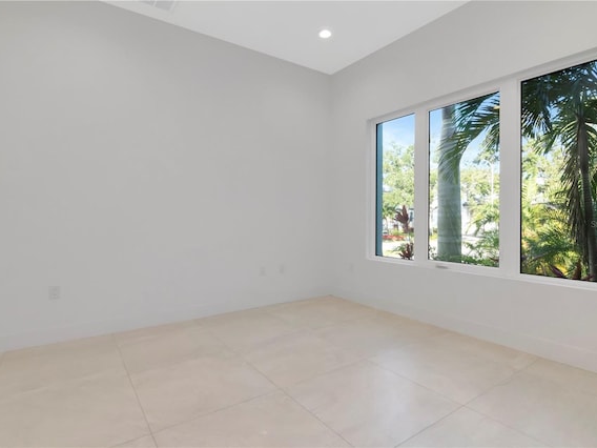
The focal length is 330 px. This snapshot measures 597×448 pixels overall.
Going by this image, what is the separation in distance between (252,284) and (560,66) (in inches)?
142

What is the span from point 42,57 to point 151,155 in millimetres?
1177

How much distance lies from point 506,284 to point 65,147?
410cm

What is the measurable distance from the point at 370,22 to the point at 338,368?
335 centimetres

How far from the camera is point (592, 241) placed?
8.33 ft

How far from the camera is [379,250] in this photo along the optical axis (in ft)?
13.9

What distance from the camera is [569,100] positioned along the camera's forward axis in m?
2.66

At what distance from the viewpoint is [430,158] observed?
3.68 meters

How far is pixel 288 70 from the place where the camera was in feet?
14.3

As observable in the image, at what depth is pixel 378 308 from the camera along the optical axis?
13.1 ft

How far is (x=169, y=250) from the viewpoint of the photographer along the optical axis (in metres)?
3.49

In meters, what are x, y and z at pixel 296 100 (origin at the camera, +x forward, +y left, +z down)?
(4.45, 0.02, -1.67)

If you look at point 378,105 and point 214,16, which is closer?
point 214,16

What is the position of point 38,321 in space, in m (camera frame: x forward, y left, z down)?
(2.85, 2.29, 0.86)

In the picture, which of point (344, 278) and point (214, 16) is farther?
point (344, 278)

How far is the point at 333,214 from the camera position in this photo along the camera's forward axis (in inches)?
186

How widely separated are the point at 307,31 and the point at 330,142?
154 cm

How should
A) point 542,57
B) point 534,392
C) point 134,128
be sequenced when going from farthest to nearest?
point 134,128
point 542,57
point 534,392

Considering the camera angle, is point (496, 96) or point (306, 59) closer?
point (496, 96)

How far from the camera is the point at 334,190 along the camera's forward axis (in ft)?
15.4

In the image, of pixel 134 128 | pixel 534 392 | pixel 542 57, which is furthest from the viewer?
pixel 134 128

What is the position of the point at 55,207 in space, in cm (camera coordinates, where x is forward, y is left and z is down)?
(291, 219, -15)

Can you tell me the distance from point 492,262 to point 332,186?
2.28 m
